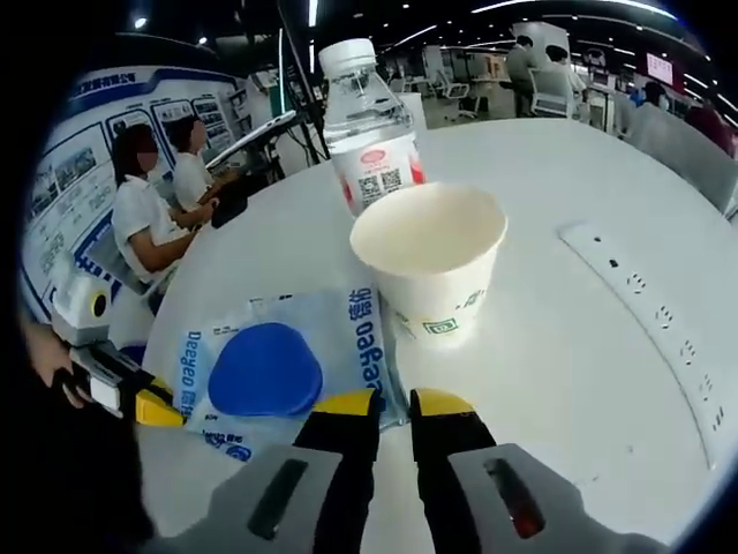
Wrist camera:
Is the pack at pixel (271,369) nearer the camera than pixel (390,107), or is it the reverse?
Looks like pixel (390,107).

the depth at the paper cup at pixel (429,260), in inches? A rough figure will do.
4 in.

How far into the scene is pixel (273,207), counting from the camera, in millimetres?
396 mm, roughly.

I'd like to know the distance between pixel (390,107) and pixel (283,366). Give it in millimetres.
roughly 182 mm

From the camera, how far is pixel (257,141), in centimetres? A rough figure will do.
It's roughly 48 cm from the lens.

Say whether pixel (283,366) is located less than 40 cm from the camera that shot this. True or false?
true

